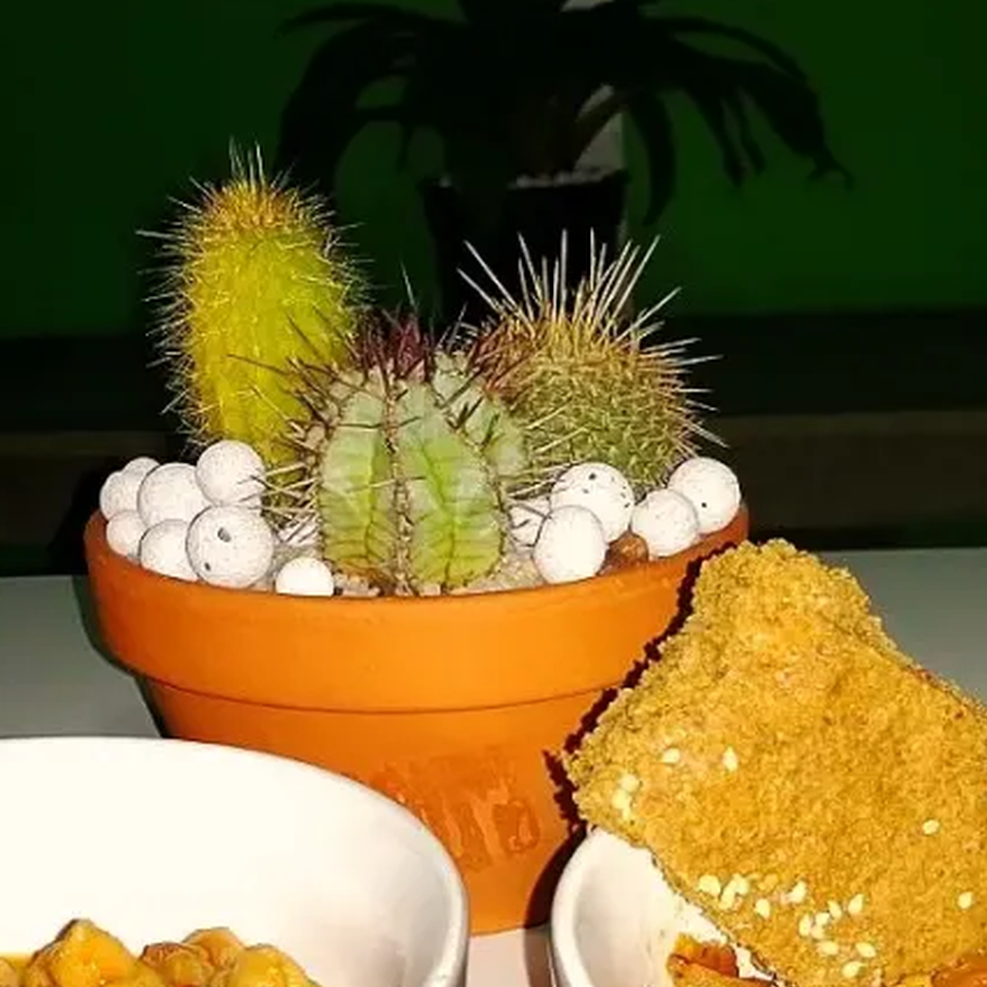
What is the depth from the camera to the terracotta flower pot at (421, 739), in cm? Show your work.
Opposite edges: (82, 535), (743, 540)
Physical size across the line of sight ≈ 9.3 cm
Size in the image = √((743 - 82)² + (540 - 535)²) = 661 px
Focal length ≈ 1860 px
Depth = focal length · physical size / size in the image = 1860 · 9.3 / 661 = 26.2 cm
